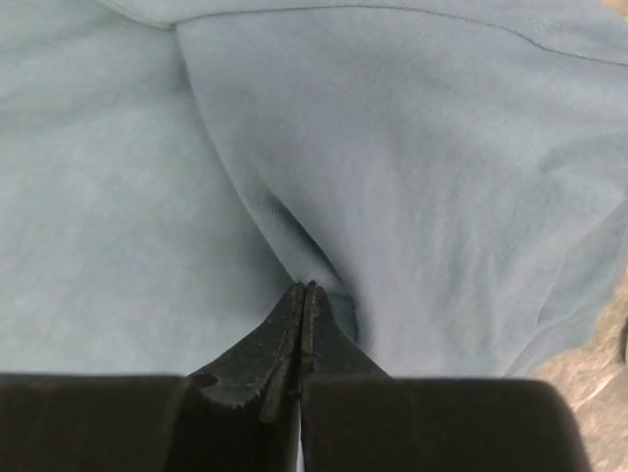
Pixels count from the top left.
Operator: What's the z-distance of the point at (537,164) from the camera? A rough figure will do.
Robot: 20 cm
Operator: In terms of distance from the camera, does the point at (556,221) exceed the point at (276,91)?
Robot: Yep
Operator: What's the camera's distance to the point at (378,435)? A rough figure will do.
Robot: 3 cm
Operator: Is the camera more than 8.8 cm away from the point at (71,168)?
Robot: Yep
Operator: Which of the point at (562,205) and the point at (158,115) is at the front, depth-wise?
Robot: The point at (158,115)
